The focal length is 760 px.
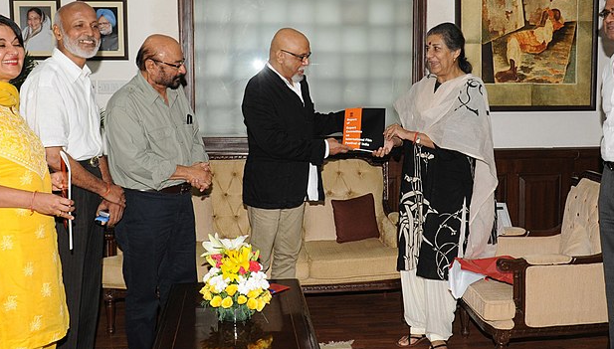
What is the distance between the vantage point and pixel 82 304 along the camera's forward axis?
3.70 meters

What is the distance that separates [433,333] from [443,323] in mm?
90

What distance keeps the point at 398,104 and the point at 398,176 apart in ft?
3.86

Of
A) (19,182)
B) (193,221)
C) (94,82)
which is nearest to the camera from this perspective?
(19,182)

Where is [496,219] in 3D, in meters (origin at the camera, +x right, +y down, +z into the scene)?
(1.14, 0.27, 4.53)

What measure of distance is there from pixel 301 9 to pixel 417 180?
6.36ft

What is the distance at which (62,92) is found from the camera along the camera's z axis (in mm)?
3403

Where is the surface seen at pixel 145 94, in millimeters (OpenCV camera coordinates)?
(-816, -405, 3913)

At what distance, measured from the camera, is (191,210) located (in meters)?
4.12

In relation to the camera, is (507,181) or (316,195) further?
(507,181)

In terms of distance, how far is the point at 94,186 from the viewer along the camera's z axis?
11.5 ft

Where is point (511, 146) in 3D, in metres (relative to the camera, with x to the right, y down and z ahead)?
(1.63, -0.22, 5.93)

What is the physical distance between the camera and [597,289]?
13.4ft

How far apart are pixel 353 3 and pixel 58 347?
11.2ft

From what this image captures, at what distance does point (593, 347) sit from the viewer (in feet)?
15.1

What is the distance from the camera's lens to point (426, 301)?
4.54m

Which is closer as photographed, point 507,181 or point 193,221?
point 193,221

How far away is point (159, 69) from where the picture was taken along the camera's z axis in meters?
3.93

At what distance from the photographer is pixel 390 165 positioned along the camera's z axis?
5827mm

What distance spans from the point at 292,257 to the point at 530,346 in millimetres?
1589

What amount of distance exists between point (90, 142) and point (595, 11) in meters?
4.14

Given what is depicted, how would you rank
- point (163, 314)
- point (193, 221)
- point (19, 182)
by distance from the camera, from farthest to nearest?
point (193, 221), point (163, 314), point (19, 182)

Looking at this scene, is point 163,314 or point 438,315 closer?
point 163,314
